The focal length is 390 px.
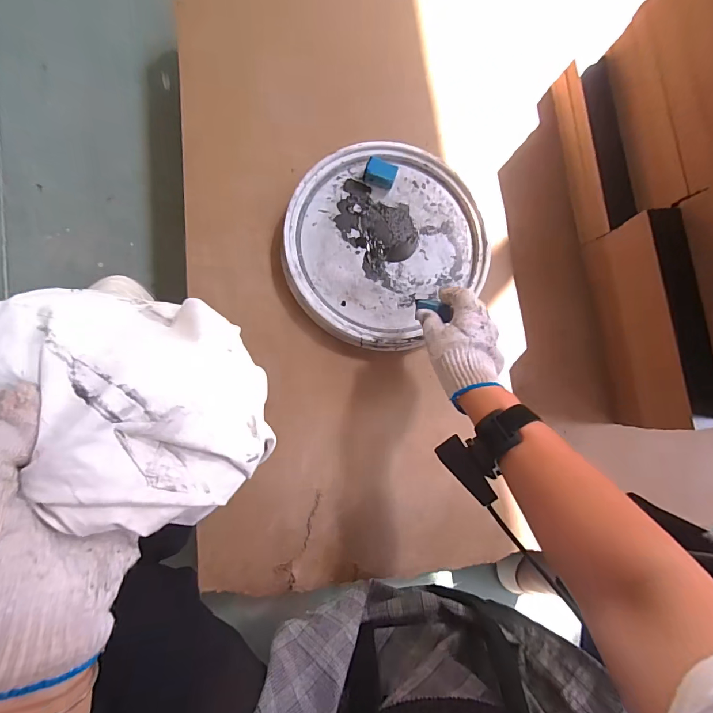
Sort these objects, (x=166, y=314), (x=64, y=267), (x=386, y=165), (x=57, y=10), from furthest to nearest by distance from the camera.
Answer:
(x=57, y=10) → (x=64, y=267) → (x=386, y=165) → (x=166, y=314)

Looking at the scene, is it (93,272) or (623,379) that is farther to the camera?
(93,272)

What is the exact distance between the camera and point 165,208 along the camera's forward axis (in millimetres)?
695

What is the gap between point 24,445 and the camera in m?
0.17

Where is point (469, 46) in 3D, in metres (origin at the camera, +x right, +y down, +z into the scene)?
(0.242, -0.664, 0.831)

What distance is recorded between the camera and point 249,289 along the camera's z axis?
0.55 meters

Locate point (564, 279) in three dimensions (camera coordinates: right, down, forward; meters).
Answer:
(0.319, -0.119, 0.593)

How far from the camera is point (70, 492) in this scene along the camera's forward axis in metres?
0.17

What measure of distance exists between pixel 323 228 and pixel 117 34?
703 mm

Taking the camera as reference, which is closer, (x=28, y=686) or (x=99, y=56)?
(x=28, y=686)

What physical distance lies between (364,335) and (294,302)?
11.6cm

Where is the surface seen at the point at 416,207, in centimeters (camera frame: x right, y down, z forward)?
(8.9, -22.2, 57.7)

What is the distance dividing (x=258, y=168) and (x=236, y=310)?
0.21 m

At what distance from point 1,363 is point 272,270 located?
0.40m

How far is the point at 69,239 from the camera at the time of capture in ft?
2.18

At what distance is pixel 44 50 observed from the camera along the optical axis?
73.0cm

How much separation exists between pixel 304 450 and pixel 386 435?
11.4 centimetres

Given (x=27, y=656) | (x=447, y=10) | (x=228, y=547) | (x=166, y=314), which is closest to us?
(x=27, y=656)

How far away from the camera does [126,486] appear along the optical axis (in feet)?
0.60

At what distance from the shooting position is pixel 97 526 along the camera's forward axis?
176 millimetres

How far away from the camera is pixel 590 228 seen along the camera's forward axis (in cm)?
61.1

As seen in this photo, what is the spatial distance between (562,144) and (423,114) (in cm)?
23.6

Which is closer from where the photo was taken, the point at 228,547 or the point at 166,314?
the point at 166,314
